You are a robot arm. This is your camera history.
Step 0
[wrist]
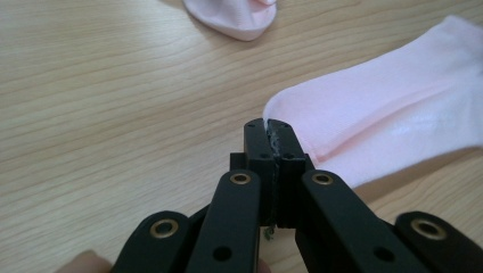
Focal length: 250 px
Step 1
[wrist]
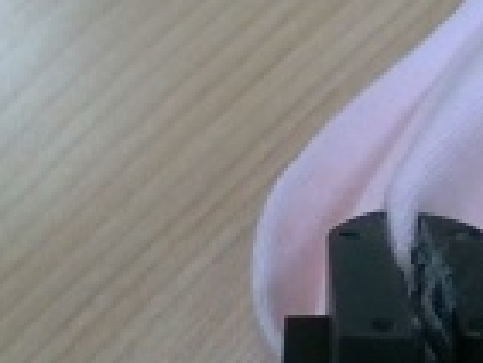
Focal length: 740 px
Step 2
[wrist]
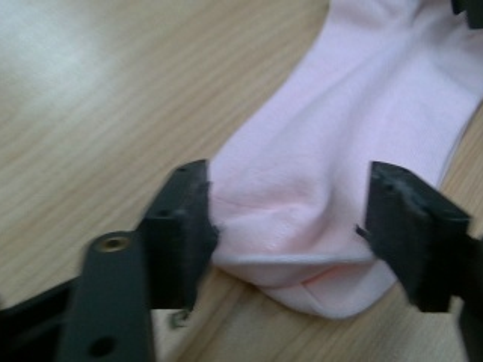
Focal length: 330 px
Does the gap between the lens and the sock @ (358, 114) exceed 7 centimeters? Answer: yes
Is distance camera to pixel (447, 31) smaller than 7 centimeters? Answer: no
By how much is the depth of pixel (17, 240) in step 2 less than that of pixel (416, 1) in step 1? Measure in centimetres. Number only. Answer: 5.5
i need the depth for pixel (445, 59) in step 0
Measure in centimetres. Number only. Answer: 18.1
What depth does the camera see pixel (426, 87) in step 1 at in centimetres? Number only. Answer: 13.2
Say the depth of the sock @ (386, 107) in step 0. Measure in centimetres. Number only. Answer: 13.8
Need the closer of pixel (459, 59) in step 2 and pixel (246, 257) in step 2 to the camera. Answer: pixel (246, 257) in step 2
